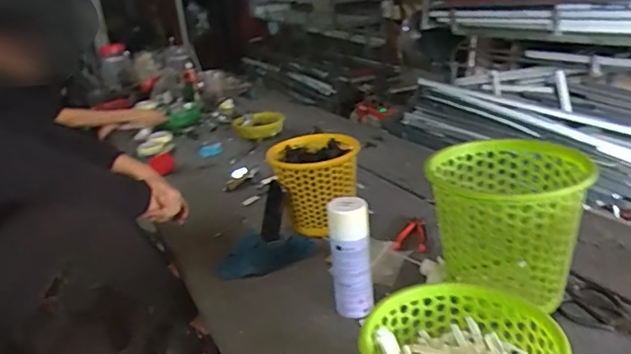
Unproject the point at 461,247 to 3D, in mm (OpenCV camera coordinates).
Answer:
(254, 122, 914)

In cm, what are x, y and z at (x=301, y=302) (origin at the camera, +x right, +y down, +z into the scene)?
(-2.7, 24.0, 100.9)

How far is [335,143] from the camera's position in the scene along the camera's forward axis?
4.168 feet

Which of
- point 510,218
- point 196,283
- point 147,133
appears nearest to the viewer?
point 510,218

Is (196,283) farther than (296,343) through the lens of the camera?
Yes

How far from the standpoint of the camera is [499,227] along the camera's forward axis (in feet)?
2.56

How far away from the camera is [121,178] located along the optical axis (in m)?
1.06

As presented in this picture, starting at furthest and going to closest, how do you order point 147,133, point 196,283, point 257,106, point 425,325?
1. point 257,106
2. point 147,133
3. point 196,283
4. point 425,325

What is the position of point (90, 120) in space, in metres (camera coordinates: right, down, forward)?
(-1.019, -0.255, 2.383)

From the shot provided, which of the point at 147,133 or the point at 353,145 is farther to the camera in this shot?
the point at 147,133

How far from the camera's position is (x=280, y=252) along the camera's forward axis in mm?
1153

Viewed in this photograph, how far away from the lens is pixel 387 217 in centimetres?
134.7

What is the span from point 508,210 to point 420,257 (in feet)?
1.20

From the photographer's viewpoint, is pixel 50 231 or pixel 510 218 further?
pixel 50 231

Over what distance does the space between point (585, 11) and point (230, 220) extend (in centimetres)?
187.1

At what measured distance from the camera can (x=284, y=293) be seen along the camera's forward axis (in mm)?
1059

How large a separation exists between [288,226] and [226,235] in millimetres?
174

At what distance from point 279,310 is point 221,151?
1255 millimetres

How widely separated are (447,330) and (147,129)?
6.918 ft

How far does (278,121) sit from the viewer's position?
2.15 m

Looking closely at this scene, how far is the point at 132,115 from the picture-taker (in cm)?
251.1

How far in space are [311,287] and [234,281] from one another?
0.18m

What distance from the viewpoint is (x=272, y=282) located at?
110.0 cm
